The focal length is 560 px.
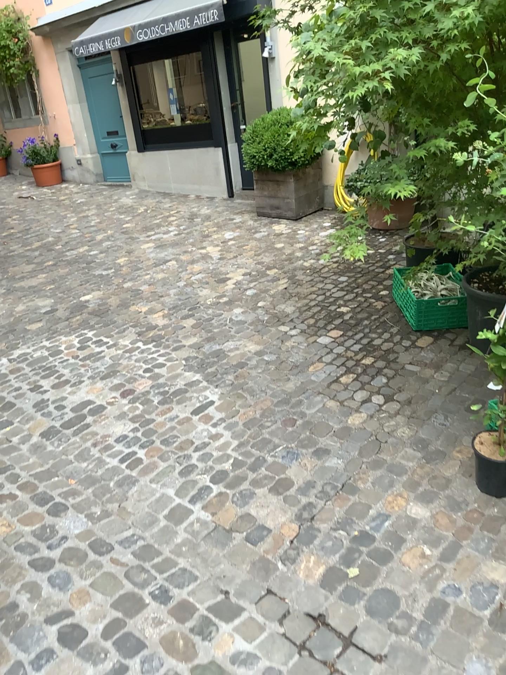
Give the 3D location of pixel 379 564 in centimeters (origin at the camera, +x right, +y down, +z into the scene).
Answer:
(44, 81, 194)

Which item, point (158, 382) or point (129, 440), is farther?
point (158, 382)

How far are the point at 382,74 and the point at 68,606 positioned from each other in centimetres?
205

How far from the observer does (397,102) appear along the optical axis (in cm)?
236

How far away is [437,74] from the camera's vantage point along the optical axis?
7.10 ft

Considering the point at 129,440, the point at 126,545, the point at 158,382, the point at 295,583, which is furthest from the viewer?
the point at 158,382

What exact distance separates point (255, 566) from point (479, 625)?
28.9 inches

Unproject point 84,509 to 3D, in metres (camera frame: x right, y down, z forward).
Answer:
(-0.69, 0.74, 2.32)

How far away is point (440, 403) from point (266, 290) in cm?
197

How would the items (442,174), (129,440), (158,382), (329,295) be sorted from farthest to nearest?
(329,295) > (158,382) > (129,440) > (442,174)

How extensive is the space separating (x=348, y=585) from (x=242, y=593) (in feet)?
1.16

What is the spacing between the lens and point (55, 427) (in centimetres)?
292

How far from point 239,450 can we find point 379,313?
5.58 ft

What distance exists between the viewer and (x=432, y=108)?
2.35 m

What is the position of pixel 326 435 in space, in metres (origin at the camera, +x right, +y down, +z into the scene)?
(0.35, 0.49, 2.64)

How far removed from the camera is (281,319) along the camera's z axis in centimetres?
391

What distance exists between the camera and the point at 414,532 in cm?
206

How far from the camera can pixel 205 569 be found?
199 cm

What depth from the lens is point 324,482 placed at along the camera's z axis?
2.34 m

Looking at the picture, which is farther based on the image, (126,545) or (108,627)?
(126,545)

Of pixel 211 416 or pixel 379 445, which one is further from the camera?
pixel 211 416

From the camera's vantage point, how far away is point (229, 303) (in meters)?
4.27

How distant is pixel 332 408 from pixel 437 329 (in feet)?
3.46
